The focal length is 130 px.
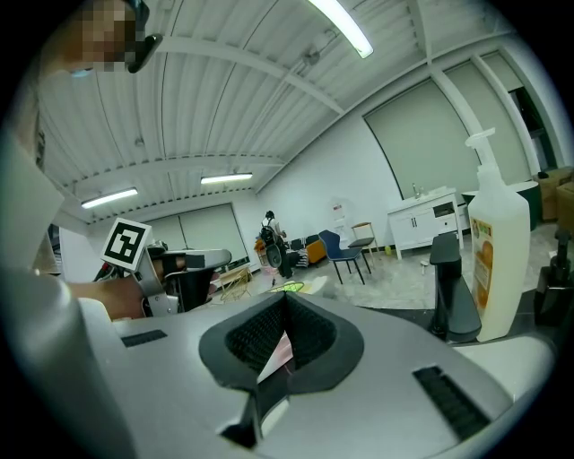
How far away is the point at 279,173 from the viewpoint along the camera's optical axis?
13.027ft

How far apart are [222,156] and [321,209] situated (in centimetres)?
251.2

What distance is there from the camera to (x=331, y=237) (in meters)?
2.052

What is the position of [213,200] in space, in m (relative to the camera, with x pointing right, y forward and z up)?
(-2.332, 4.043, 0.859)

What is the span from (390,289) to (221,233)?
4.387 meters

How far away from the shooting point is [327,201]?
3025 mm

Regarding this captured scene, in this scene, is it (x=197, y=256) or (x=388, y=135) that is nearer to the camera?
(x=197, y=256)

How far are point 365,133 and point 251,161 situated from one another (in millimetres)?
2488

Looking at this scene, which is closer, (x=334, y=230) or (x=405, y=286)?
(x=405, y=286)

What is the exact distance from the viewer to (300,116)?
217.5cm

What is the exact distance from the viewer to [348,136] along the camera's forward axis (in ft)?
7.631

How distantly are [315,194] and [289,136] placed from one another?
1.487 metres

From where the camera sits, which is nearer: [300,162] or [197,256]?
[197,256]

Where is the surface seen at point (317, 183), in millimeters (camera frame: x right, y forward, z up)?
(756, 3106, 1041)

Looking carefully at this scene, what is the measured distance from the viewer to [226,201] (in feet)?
14.115

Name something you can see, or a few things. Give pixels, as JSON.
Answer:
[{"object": "black angular faucet", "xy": [453, 288]}, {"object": "orange label", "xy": [483, 262]}]

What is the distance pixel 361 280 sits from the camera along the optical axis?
1.601 meters

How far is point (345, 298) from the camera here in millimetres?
1494
